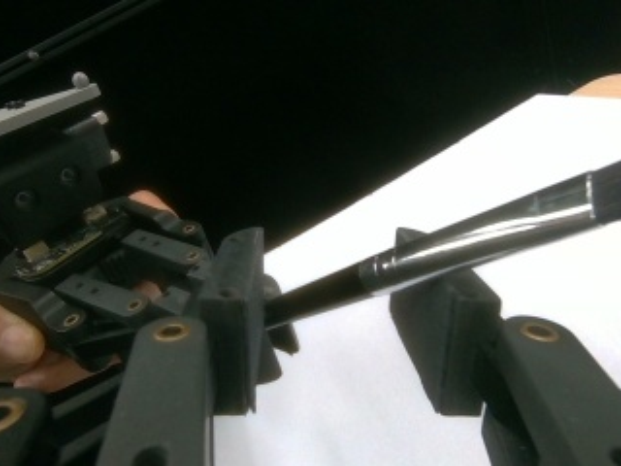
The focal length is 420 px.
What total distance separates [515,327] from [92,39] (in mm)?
1044

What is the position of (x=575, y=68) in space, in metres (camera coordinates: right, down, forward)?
(0.760, -0.472, 1.244)

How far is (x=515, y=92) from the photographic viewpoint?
1259 mm

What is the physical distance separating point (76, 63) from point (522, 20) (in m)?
1.150

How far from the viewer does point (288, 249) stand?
1.515 feet

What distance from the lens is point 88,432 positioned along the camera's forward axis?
6.1cm

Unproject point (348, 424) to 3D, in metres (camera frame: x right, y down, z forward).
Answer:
(0.023, 0.116, 0.255)

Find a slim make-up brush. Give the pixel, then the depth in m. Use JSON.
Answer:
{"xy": [501, 224], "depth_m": 0.060}

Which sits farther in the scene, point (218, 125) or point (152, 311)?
point (218, 125)

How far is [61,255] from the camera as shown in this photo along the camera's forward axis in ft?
0.524

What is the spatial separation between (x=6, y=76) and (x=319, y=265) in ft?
2.831

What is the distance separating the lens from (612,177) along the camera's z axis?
48 millimetres

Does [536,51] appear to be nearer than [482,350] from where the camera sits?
No

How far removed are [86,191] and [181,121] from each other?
88.1cm

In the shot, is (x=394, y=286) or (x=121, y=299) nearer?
(x=394, y=286)

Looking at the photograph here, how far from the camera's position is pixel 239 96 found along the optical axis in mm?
1015

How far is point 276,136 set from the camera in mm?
1080

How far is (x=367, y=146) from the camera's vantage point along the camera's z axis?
1170mm
